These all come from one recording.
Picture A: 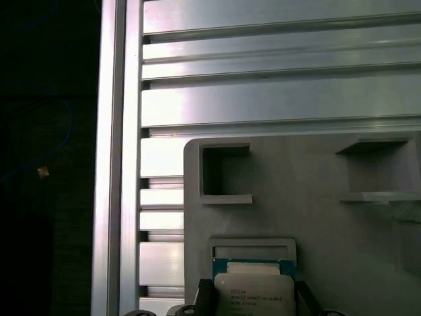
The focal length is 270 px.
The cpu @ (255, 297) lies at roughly 11.4 cm from the camera.
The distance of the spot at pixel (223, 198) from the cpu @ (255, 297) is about 5.6 cm.
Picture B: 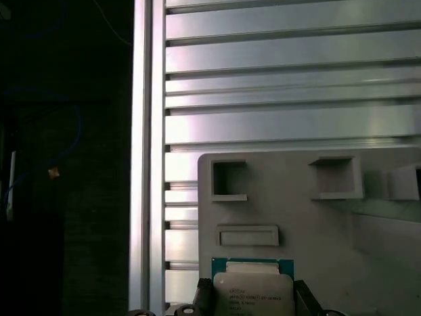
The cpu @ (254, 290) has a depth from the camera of 12.4 cm.
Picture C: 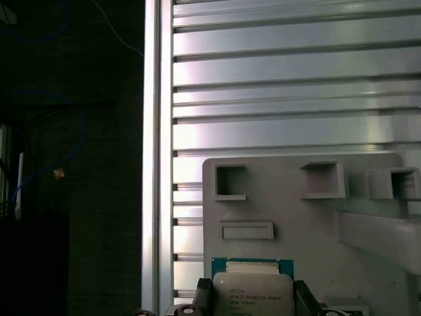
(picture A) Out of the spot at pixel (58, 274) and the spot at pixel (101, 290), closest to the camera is the spot at pixel (101, 290).
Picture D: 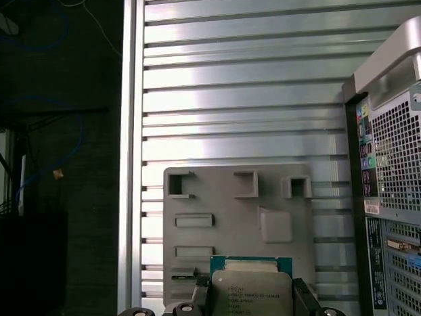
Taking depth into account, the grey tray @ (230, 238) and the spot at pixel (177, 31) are 34.4 cm apart.
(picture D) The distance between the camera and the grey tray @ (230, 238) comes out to 38.8 cm.
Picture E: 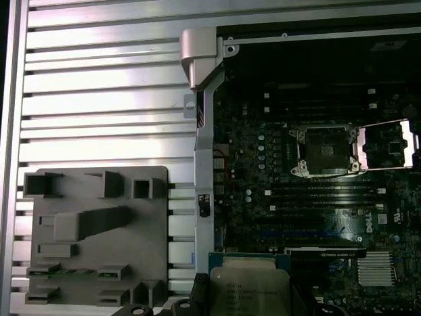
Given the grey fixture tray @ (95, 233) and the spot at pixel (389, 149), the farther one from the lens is the spot at pixel (389, 149).
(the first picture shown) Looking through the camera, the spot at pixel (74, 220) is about 107.5 cm away.
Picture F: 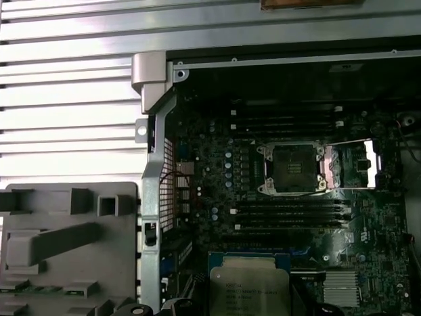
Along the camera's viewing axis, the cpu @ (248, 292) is 13.1 cm out.
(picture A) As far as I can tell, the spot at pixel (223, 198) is 15.4 cm from the camera.
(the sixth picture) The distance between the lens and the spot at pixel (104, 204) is 37.4 cm.
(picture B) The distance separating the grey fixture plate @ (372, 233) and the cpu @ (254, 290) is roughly 13.5 cm.
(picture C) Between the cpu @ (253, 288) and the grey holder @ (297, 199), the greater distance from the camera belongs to the grey holder.
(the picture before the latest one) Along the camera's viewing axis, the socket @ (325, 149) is 37.2 cm out.
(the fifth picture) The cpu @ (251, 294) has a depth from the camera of 12.8 cm.
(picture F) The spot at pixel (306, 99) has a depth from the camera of 36.9 cm.
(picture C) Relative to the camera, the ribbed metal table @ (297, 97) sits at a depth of 31.4 cm.
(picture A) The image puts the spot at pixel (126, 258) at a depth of 20.0 cm.
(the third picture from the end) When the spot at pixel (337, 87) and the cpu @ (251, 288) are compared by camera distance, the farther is the spot at pixel (337, 87).
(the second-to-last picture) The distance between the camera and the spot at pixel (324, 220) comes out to 36.2 cm.
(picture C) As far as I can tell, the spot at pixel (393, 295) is 26.8 cm from the camera.
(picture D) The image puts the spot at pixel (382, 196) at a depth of 31.9 cm.
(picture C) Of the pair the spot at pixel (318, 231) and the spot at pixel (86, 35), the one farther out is the spot at pixel (86, 35).
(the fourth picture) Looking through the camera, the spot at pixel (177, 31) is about 44.8 cm away.
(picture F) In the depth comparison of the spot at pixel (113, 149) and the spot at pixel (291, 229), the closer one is the spot at pixel (291, 229).
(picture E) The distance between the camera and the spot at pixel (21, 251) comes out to 42.2 cm.
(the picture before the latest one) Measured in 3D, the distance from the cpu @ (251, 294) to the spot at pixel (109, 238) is 33.0 cm.
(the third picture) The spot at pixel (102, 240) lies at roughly 115.9 cm from the camera.
